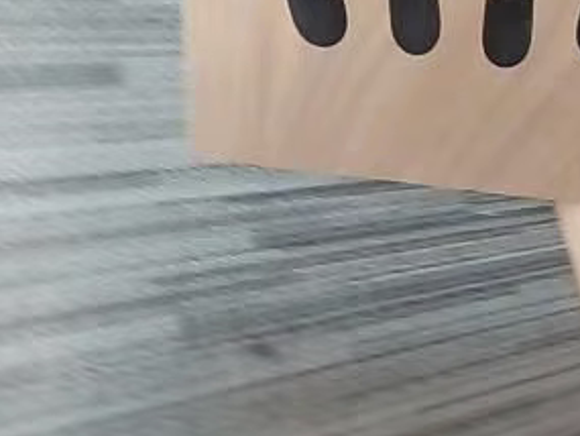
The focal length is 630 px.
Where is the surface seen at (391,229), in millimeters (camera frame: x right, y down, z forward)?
(101, 12, 629)

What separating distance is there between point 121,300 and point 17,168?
5.72 inches

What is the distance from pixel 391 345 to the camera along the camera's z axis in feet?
1.86

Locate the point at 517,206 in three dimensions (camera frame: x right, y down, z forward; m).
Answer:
(0.249, -0.011, 0.668)

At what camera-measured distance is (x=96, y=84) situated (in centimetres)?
63.4

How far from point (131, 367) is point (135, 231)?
11.4 cm

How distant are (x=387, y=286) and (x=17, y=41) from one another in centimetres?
40.2

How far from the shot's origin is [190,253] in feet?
1.91

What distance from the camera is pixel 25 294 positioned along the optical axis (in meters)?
0.56

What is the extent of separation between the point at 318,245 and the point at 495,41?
43.0 centimetres

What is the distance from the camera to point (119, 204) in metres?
0.59

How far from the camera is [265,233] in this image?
1.969ft

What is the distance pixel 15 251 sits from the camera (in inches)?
22.34

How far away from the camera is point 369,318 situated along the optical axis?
57.7cm

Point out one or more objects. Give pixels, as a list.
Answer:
- grey striped carpet [178, 355]
